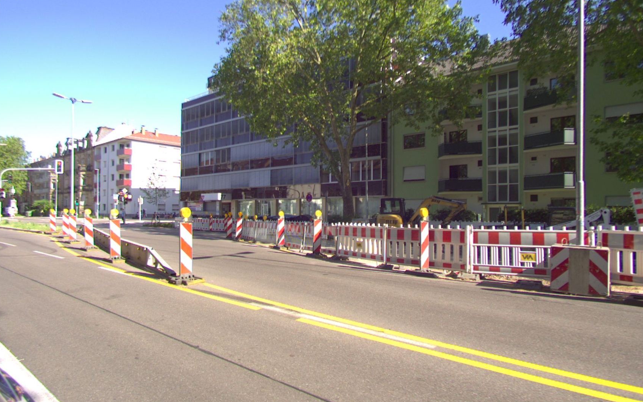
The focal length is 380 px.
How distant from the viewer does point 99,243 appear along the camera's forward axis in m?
15.8

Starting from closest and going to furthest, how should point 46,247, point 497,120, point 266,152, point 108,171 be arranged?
point 46,247 < point 497,120 < point 266,152 < point 108,171

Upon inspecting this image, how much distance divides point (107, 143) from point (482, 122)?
75.8m

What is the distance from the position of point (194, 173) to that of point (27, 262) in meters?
43.1

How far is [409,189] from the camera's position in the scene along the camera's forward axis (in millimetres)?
32474

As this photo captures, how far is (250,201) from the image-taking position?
45.7 m

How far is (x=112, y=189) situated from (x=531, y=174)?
69005mm

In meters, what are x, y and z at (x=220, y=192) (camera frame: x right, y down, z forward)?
(-13.09, -1.05, 48.43)

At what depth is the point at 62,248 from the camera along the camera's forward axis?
47.6 ft

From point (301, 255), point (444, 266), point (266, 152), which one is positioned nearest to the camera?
point (444, 266)

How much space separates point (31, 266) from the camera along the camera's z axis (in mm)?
10021

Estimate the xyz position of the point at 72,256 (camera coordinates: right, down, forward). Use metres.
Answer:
(-8.23, 1.77, 12.17)

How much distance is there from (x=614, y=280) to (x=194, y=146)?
172ft

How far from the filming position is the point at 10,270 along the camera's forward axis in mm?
9365

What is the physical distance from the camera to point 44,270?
362 inches

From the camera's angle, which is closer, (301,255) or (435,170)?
(301,255)

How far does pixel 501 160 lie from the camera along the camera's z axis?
3033cm

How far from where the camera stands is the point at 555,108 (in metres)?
26.3

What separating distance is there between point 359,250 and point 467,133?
2369 cm

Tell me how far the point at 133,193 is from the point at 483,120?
201ft

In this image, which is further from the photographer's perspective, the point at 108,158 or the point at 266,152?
the point at 108,158

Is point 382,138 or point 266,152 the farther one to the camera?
point 266,152

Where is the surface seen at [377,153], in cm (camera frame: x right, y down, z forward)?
(503, -416, 3401)
